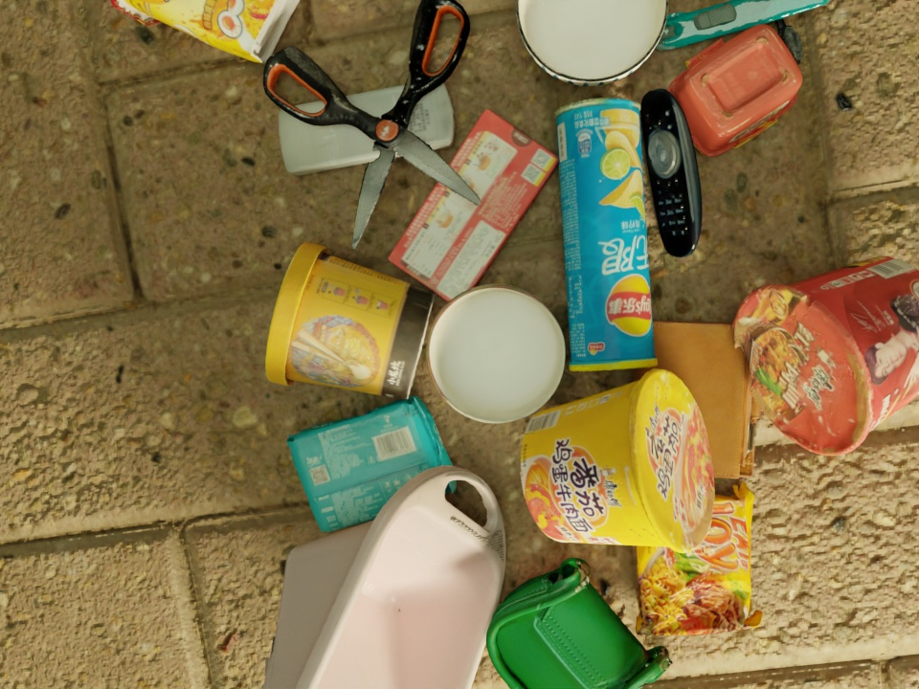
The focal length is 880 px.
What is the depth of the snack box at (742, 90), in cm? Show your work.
Edge pixels: (686, 121), (795, 57)
Real span ≈ 9.9 cm
Apparent span = √((795 - 686)² + (121 - 57)²) = 126 px
Depth = focal length · real span / apparent span = 880 · 9.9 / 126 = 69.1 cm
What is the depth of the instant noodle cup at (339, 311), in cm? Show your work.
Edge pixels: (274, 307), (422, 347)
Real span ≈ 12.6 cm
Apparent span = √((422 - 274)² + (347 - 307)²) = 153 px
Depth = focal length · real span / apparent span = 880 · 12.6 / 153 = 72.5 cm
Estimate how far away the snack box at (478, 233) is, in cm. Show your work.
Edge pixels: (523, 133), (421, 283)
Real span ≈ 15.4 cm
Apparent span = √((523 - 421)² + (283 - 133)²) = 181 px
Depth = focal length · real span / apparent span = 880 · 15.4 / 181 = 74.9 cm
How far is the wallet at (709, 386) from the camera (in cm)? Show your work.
Edge pixels: (691, 322), (727, 479)
Real span ≈ 13.5 cm
Apparent span = √((727 - 691)² + (479 - 322)²) = 161 px
Depth = focal length · real span / apparent span = 880 · 13.5 / 161 = 73.8 cm
